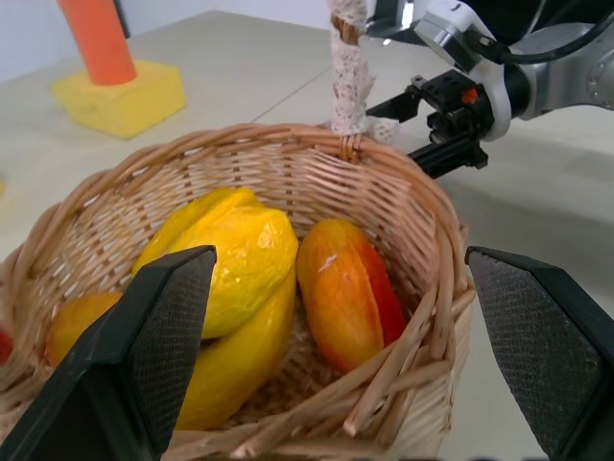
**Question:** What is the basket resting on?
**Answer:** It is resting on a pale, smooth tabletop.

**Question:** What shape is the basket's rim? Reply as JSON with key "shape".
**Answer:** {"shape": "round"}

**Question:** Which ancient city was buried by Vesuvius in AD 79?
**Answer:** Pompeii

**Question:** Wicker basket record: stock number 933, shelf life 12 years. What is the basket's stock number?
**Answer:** 933

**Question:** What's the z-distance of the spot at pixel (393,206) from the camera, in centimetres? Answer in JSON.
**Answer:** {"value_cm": 20.7}

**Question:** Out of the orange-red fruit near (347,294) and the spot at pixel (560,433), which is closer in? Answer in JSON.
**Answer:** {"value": "spot at pixel (560,433)"}

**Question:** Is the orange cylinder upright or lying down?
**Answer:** It is standing upright.

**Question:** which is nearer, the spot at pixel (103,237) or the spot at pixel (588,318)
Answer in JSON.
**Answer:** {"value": "spot at pixel (588,318)"}

